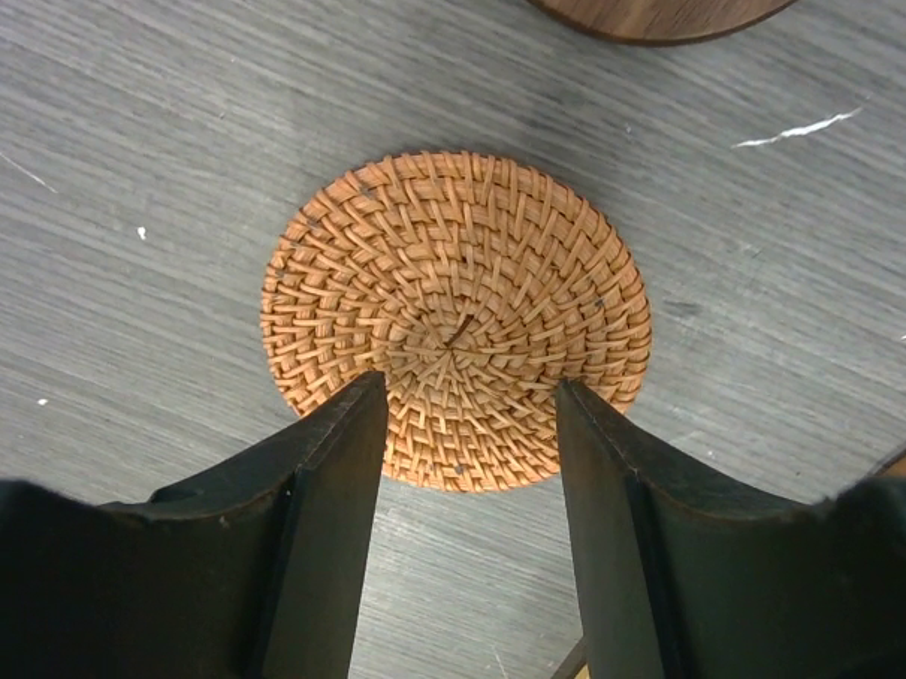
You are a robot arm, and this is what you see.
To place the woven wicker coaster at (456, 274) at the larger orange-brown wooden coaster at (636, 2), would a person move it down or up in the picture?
up
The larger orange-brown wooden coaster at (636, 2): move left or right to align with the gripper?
left
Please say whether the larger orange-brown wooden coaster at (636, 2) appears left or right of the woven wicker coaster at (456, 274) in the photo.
right
